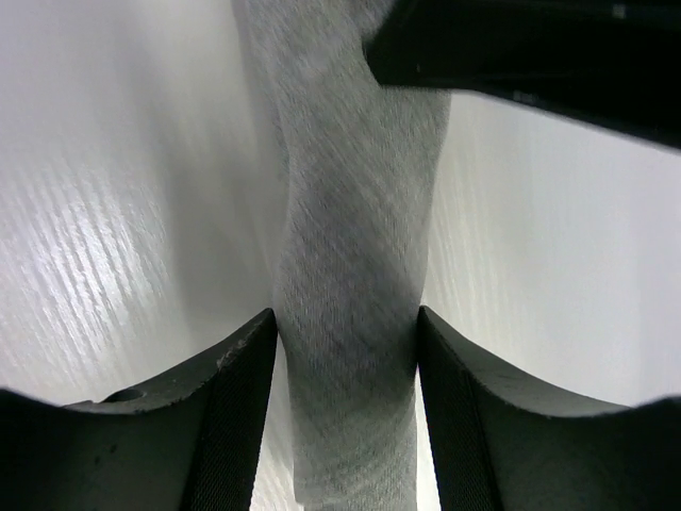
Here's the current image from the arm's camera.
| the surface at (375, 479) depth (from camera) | 0.140 meters |
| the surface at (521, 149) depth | 0.165 meters |
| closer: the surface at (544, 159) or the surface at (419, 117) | The surface at (419, 117) |
